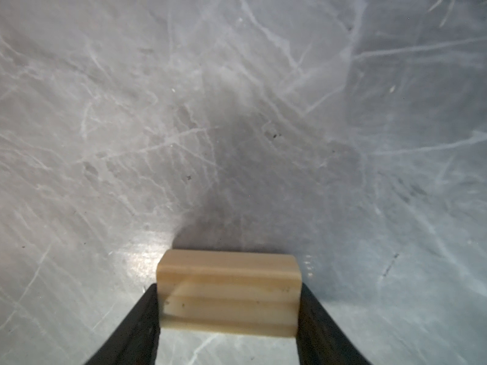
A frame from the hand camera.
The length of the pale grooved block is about 5.8 centimetres.
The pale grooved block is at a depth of 8.4 centimetres.
